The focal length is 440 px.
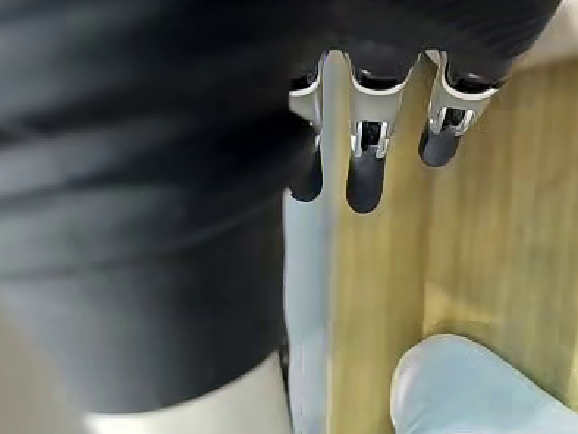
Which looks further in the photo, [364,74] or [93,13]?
[364,74]

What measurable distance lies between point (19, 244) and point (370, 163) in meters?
0.136

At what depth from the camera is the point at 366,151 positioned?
0.166m

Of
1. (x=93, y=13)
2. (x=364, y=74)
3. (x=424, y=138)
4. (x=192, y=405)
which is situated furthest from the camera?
(x=424, y=138)

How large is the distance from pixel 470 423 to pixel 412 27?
5.88 inches

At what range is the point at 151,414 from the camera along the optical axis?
59 millimetres

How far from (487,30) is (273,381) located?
0.212ft

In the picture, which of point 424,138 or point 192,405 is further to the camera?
point 424,138

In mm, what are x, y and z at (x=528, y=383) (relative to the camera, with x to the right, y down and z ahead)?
(98, 69, 171)

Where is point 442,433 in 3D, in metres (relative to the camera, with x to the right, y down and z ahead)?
(0.058, 0.082, 0.161)

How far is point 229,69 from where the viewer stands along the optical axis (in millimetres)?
46

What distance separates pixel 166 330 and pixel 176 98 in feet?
0.092

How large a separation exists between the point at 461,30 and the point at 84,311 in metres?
0.066

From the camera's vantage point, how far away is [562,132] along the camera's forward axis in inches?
6.39

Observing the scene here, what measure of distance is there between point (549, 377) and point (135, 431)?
0.173 m

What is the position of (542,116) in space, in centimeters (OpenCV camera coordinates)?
(10.4, -4.1, 17.3)

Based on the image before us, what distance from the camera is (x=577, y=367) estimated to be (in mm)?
155

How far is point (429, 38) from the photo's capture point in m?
0.070

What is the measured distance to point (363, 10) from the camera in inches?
2.39

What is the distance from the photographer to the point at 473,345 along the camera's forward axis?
0.206m

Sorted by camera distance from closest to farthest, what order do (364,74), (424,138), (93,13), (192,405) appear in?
1. (93,13)
2. (192,405)
3. (364,74)
4. (424,138)

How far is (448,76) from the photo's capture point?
123mm

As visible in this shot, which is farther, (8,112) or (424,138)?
(424,138)
